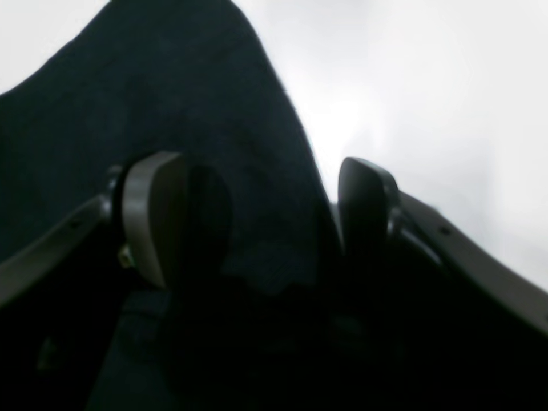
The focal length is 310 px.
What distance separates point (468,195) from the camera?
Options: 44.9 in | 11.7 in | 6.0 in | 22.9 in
6.0 in
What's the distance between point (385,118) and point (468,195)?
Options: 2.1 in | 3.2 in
2.1 in
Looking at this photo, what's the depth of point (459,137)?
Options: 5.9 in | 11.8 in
5.9 in
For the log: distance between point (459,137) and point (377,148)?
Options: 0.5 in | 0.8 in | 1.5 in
1.5 in
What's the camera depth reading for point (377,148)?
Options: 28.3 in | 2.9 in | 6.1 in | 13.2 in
6.1 in
